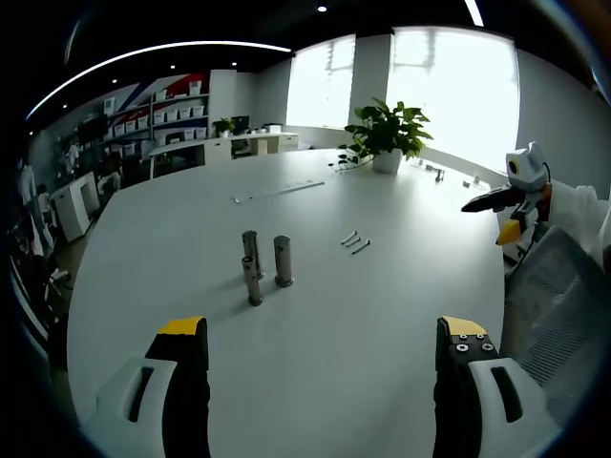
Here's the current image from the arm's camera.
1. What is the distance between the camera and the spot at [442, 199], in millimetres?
Somewhere near 641mm.
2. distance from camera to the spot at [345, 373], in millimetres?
Depth: 156mm.
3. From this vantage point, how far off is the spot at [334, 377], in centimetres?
15.2cm from the camera.
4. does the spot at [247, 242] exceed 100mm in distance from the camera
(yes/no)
yes
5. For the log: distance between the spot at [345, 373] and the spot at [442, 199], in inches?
It's about 27.6in.
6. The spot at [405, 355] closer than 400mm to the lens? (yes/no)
yes
